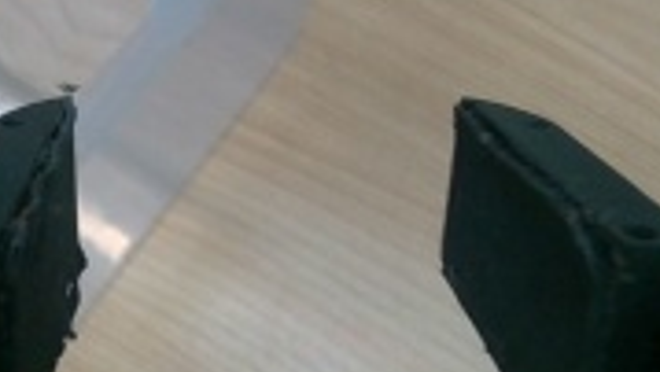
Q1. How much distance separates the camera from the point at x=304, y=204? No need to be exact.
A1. approximately 0.27 meters

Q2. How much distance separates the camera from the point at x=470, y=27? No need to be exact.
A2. approximately 0.30 meters

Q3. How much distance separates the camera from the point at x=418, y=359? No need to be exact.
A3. approximately 0.25 meters

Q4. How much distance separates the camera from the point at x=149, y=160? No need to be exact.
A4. approximately 0.27 meters

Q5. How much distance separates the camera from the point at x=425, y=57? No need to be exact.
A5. approximately 0.29 meters

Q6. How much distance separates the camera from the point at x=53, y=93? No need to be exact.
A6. approximately 0.27 meters

